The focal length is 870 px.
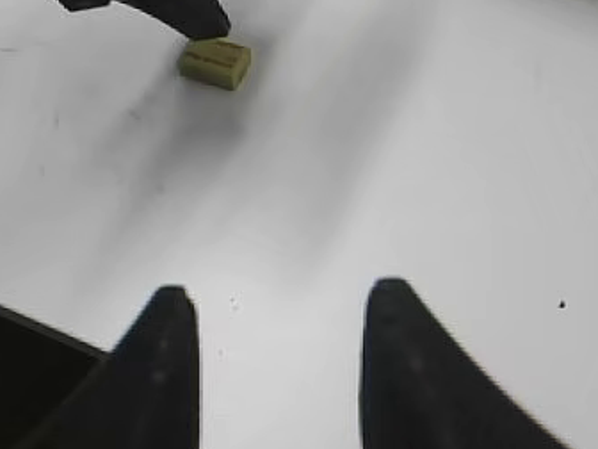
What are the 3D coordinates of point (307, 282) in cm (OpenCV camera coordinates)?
(0.3, 2.4, 36.9)

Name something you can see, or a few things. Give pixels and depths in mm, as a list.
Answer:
- eraser (219,65): 415 mm

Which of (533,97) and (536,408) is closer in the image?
(536,408)

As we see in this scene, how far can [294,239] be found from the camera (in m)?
0.38

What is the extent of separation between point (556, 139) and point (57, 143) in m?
0.23

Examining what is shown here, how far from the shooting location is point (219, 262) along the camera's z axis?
1.233 ft

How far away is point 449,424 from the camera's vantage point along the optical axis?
0.08 metres

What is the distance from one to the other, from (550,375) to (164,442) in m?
0.28

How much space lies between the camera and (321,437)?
337 millimetres

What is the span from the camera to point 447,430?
0.275 ft

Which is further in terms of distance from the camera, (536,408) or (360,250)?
(360,250)

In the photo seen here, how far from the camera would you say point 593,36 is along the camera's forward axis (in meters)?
0.43

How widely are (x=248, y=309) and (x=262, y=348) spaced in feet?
0.06

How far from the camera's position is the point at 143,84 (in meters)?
0.43

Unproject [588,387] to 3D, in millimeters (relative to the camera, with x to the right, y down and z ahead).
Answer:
(110, 62, 340)

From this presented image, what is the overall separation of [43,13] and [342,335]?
0.785ft

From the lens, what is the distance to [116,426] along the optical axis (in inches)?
3.29

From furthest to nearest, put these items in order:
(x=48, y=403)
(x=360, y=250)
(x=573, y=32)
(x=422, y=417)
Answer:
(x=48, y=403)
(x=573, y=32)
(x=360, y=250)
(x=422, y=417)
